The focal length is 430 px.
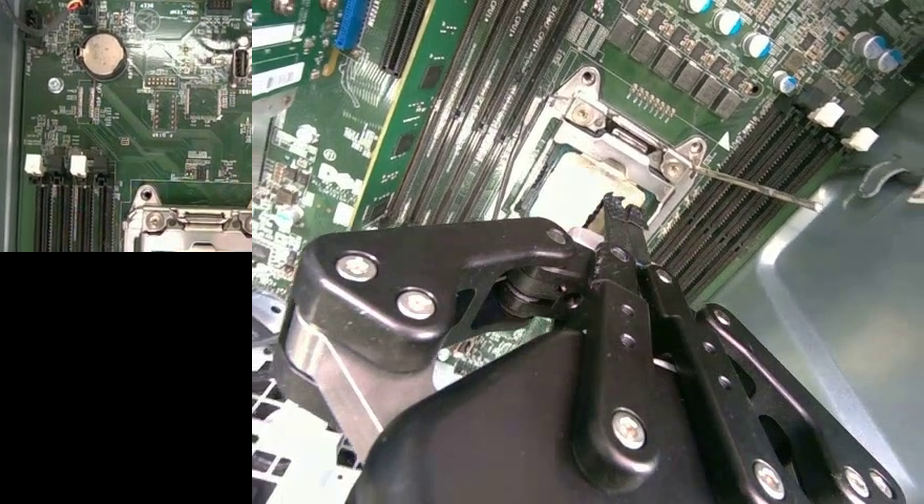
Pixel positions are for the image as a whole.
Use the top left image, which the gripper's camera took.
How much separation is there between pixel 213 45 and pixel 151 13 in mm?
34

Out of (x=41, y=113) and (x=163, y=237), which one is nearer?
(x=163, y=237)

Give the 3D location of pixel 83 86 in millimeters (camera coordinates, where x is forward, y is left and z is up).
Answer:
(215, 20, 18)

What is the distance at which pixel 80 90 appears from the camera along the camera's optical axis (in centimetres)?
21.5

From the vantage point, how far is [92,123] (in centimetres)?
21.1

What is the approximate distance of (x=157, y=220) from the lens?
0.636ft

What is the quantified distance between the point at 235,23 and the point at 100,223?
117 mm

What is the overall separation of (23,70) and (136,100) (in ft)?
0.193

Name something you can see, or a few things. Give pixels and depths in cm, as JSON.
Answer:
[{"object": "motherboard", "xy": [213, 136], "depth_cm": 20.2}]

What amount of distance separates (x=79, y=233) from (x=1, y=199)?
3.9cm

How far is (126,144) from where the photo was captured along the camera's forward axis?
207 mm

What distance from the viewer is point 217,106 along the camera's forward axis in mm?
204

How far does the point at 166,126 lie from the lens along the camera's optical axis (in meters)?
0.206

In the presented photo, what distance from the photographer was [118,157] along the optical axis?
0.680 feet

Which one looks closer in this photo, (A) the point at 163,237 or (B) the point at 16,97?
(A) the point at 163,237

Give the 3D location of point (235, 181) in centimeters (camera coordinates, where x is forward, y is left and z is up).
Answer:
(19.7, -5.2, -2.6)

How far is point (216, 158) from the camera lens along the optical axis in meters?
0.200
